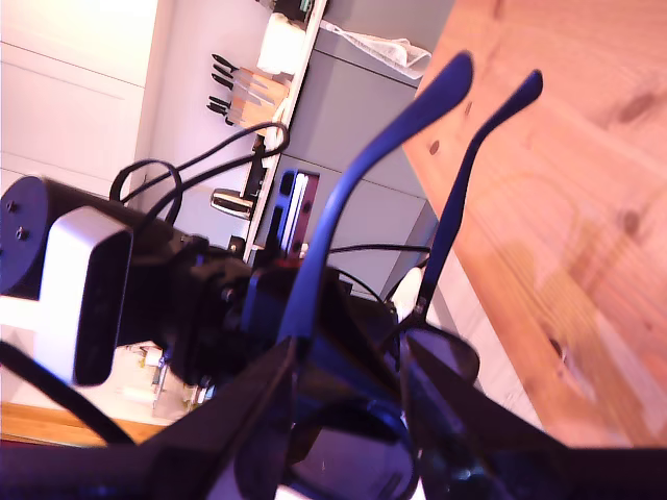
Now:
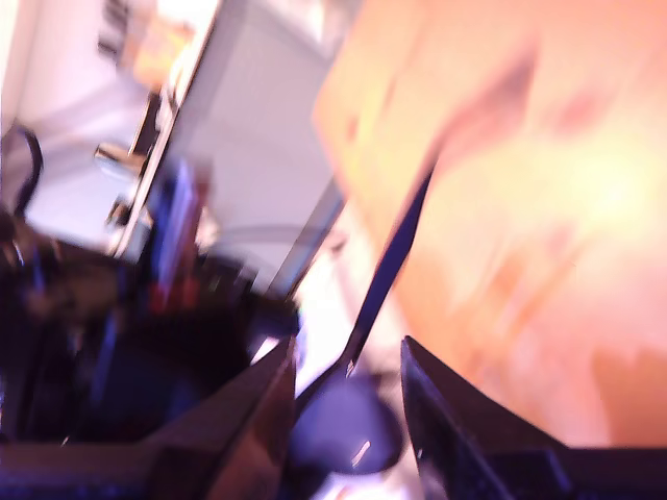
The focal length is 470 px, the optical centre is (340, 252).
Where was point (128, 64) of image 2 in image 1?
[236, 118]
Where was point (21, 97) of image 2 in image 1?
[150, 158]
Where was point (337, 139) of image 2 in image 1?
[421, 155]
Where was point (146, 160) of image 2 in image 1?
[255, 202]
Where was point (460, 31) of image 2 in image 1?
[529, 36]
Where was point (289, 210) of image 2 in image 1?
[387, 236]
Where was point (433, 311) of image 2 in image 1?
[519, 302]
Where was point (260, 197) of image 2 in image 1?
[358, 226]
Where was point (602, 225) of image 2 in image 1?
out of view
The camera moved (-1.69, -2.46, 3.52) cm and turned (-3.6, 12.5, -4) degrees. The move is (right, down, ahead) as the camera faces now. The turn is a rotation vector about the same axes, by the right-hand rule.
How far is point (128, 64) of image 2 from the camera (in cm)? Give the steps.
Match in image 1: (236, 118)
Lens distortion: small
Without the rotation = (236, 118) rotated by (3.6, -12.5, 4) degrees = (129, 62)
Parallax in y = 62 - 64 = -2 px, too small to triangulate
Estimated depth: about 207.0 cm
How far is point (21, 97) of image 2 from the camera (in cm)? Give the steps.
Match in image 1: (150, 158)
Lens distortion: small
Without the rotation = (150, 158) rotated by (3.6, -12.5, 4) degrees = (22, 94)
Parallax in y = 94 - 97 = -3 px, too small to triangulate
Estimated depth: about 207.7 cm
